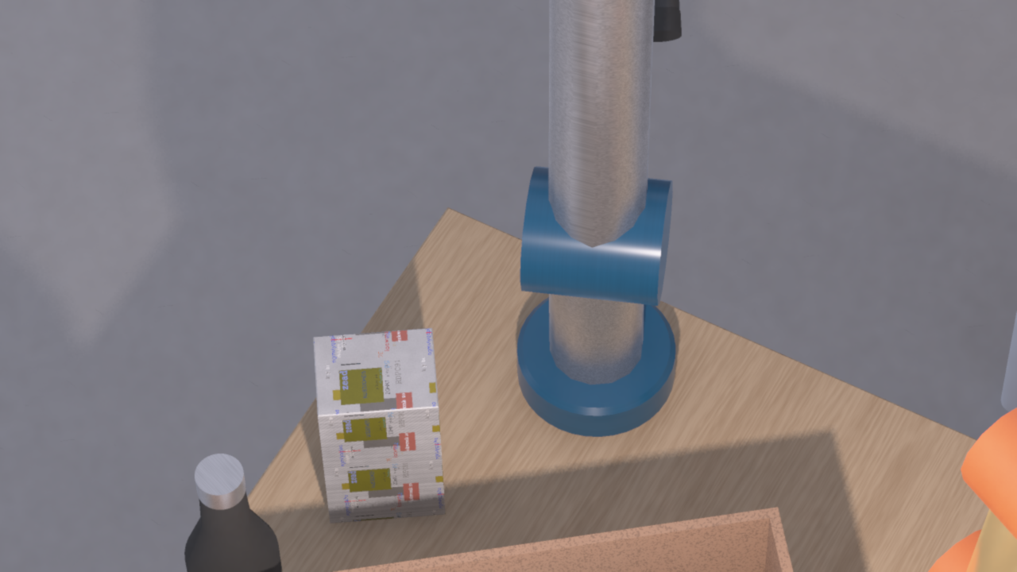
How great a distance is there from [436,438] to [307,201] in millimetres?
1081

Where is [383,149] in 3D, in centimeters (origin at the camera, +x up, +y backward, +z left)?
(13.3, -338.6, 12.2)

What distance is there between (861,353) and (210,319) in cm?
61.2

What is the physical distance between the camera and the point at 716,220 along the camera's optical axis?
333.0 centimetres

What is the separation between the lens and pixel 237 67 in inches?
135.74

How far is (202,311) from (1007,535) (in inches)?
54.19

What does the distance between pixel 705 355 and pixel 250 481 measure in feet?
2.707

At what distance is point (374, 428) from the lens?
89.75 inches

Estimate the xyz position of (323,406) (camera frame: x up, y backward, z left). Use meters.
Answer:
(-0.079, -2.266, 0.120)

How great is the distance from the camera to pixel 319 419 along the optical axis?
7.434 feet

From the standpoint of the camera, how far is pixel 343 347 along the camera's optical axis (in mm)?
2293

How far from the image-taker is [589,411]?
7.819 ft

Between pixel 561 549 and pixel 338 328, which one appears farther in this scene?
pixel 338 328

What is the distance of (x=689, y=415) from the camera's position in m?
2.419

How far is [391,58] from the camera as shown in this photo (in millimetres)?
3451

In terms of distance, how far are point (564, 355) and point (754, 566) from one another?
9.43 inches

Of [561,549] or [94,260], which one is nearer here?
[561,549]

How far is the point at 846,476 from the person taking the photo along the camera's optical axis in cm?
238.8

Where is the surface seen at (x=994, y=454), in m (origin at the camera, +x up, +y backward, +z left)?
(-0.097, -2.015, -0.282)

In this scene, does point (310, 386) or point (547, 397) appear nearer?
point (547, 397)

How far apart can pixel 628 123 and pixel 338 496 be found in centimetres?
35.1

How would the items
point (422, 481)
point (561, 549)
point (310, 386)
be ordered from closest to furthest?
point (561, 549) → point (422, 481) → point (310, 386)

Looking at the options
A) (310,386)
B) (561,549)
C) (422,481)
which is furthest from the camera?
(310,386)
